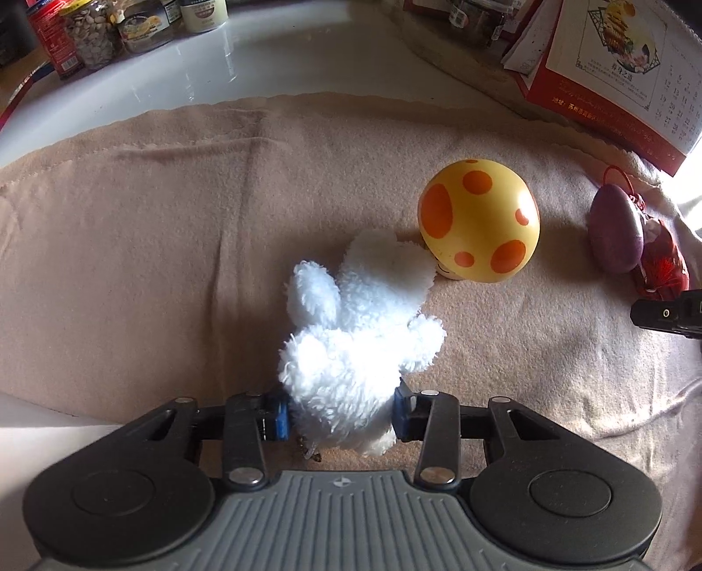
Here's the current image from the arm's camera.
[request] Between point x=478, y=49 and point x=188, y=53, how far is it?
(A) 319 mm
(B) 521 mm
[reply] A
[request] Estimate, in the real 3D scene, the distance from point x=233, y=41 to point x=543, y=297.
(A) 405 mm
(B) 875 mm
(C) 595 mm
(D) 275 mm
[reply] A
[request] Which one is more distant from the lens: point x=543, y=297 or point x=233, y=41?
(A) point x=543, y=297
(B) point x=233, y=41
[reply] B
